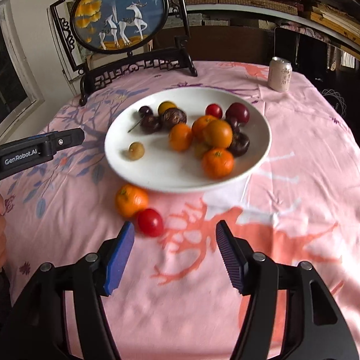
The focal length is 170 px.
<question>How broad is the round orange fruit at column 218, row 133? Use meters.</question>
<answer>~0.037 m</answer>
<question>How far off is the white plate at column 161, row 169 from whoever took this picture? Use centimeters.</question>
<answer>~23.4 cm</answer>
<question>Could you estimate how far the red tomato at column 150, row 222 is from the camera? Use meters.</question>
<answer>~0.171 m</answer>
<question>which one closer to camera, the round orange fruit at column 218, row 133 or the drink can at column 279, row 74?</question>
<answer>the round orange fruit</answer>
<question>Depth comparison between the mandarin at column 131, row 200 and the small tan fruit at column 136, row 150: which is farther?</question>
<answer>the small tan fruit</answer>
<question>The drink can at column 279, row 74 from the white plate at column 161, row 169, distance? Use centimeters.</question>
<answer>~39.3 cm</answer>
